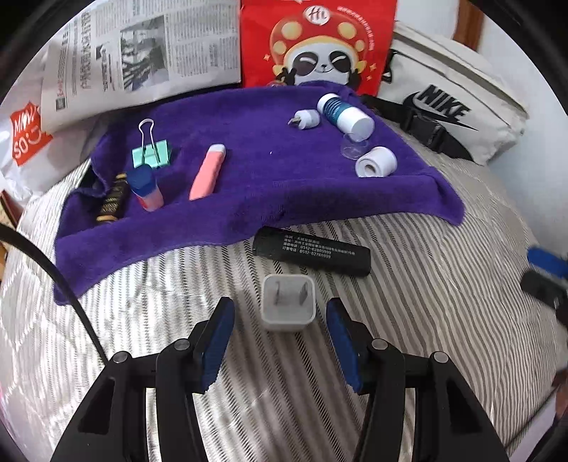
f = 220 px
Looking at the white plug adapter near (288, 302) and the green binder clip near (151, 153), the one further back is the green binder clip.
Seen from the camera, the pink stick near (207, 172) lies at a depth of 16.5cm.
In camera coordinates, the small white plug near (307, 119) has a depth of 21.4cm.
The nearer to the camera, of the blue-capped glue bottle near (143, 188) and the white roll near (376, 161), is the blue-capped glue bottle.
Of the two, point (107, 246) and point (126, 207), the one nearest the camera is point (107, 246).
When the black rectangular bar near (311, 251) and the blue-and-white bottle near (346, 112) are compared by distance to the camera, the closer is the black rectangular bar.
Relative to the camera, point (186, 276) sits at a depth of 13.5cm.
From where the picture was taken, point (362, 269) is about 13.5cm away.
